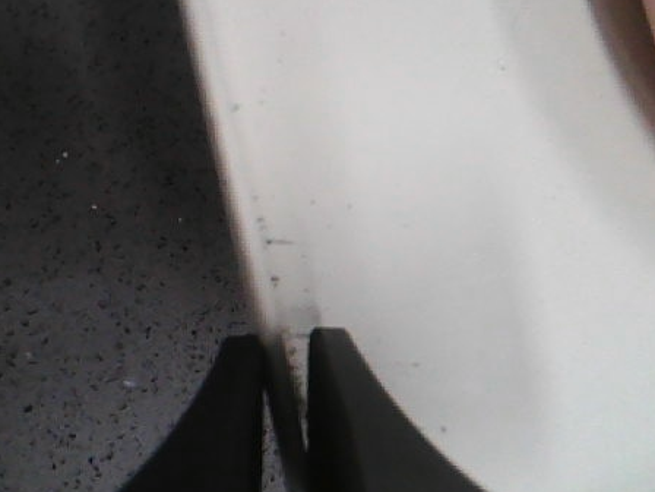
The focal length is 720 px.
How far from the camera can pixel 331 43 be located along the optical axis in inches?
5.48

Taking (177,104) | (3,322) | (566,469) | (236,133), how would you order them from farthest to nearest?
(177,104), (3,322), (566,469), (236,133)

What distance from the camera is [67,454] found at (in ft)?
0.739

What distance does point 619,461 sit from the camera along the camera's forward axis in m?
0.161

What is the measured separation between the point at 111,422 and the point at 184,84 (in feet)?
0.406

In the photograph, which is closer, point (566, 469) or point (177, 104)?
point (566, 469)

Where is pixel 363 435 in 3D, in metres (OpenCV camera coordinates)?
(0.004, 0.022, 0.085)

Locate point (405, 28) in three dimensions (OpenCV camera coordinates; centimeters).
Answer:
(1.6, -4.4, 14.4)

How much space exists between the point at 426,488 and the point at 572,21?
11.9 centimetres

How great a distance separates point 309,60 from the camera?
0.452 ft

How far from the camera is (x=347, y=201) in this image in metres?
0.141

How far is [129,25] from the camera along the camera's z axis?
0.867 ft

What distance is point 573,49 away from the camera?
0.158 m

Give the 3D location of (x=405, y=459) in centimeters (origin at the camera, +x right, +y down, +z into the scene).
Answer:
(0.8, 2.3, 8.0)

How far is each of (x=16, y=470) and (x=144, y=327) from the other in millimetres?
57

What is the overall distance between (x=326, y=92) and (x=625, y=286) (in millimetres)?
79

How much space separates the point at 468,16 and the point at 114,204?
0.147 metres

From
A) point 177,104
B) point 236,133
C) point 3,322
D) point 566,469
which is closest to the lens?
point 236,133

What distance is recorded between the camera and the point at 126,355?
9.34 inches

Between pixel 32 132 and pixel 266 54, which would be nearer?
pixel 266 54

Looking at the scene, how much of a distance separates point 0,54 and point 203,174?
0.083 m

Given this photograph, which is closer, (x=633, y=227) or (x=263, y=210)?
(x=263, y=210)

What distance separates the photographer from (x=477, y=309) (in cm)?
14.9
